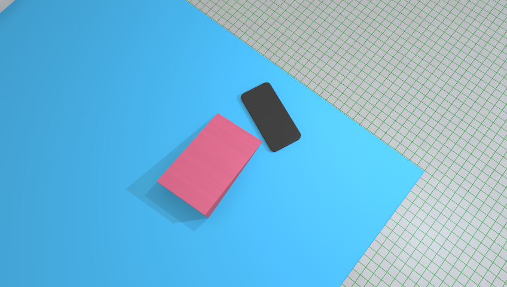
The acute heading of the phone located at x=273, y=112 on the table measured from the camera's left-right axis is 62°.
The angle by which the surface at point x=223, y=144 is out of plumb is 77°.
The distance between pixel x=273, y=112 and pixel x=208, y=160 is 17 centimeters.
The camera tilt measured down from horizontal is 72°.
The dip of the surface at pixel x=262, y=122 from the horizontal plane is 0°.
